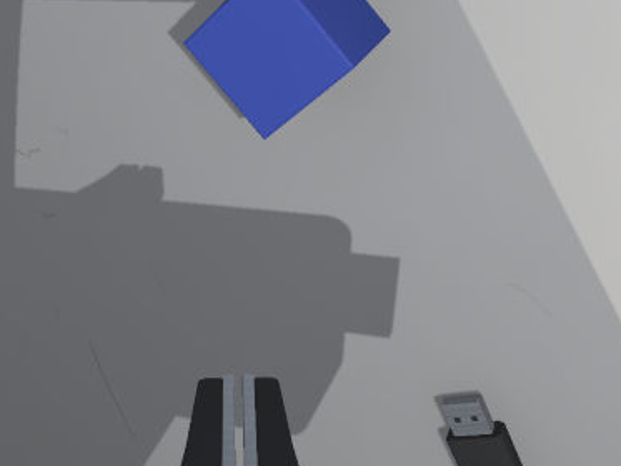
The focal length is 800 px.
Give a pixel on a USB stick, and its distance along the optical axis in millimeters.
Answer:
(485, 455), 250 millimeters

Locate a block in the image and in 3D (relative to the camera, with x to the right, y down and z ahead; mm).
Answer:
(287,35), at (-5, -45, 181)

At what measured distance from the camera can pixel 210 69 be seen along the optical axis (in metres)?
0.192

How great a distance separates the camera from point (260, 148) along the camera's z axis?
0.772ft

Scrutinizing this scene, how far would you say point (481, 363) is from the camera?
24.4 centimetres

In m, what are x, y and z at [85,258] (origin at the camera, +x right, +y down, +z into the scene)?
(-0.082, 0.009, 0.284)

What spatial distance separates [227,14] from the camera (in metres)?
0.184

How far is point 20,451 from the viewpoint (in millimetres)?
361

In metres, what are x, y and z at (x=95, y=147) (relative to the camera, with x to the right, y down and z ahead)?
(-0.071, -0.028, 0.257)

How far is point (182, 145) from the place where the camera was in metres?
0.245

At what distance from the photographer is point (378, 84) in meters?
0.213

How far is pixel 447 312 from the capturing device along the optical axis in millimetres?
240
